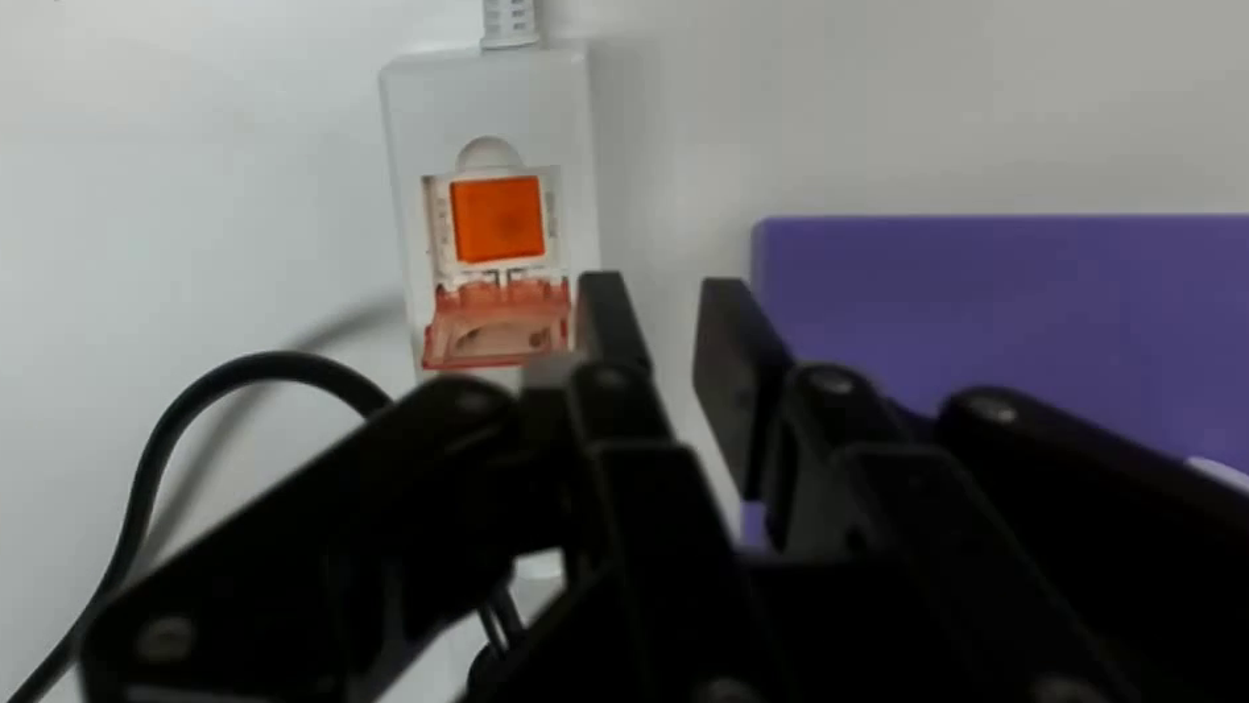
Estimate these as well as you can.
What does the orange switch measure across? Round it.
2 centimetres
